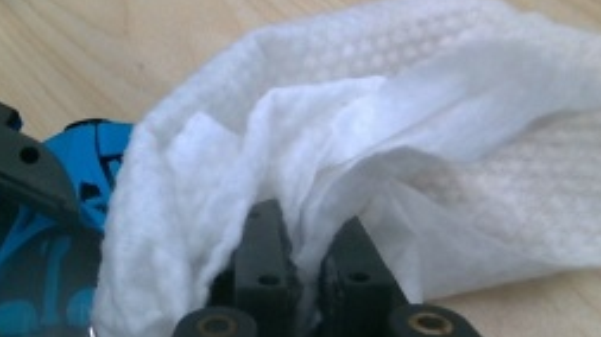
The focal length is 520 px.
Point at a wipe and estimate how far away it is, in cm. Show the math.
Position in the image: (514, 136)
Opposite edges: (371, 4), (445, 296)
Size in the image = sqrt((445 - 371)**2 + (296 - 4)**2) = 301 px
Actual size ~ 5.6 cm
Distance = focal length * actual size / size in the image = 520 * 5.6 / 301 = 9.7 cm
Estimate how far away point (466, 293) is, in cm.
9.6
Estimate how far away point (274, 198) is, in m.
0.084
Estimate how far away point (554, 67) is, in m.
0.092
